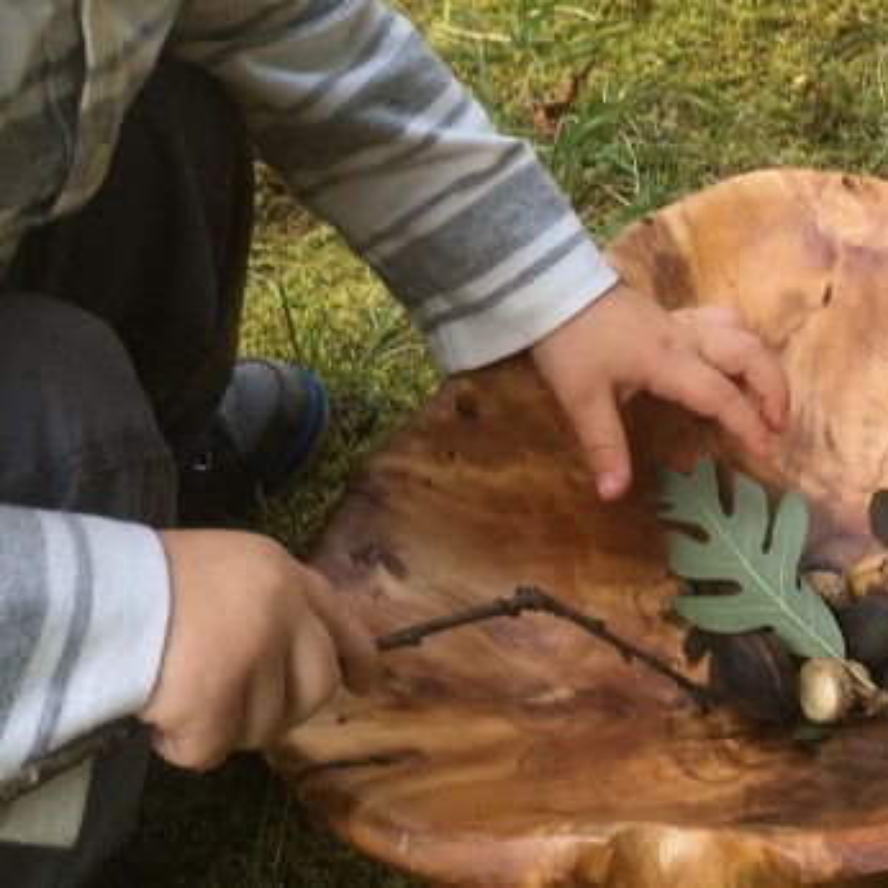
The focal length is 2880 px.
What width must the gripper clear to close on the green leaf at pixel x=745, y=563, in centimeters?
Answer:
5.6 centimeters
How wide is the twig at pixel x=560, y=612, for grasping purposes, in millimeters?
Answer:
5 millimeters
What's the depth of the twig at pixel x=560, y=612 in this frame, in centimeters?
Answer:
95.3 centimeters
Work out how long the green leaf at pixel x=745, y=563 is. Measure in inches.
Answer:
3.6 inches
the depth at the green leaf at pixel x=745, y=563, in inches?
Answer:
39.8 inches
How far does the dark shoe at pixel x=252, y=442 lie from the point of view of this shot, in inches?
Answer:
49.0 inches
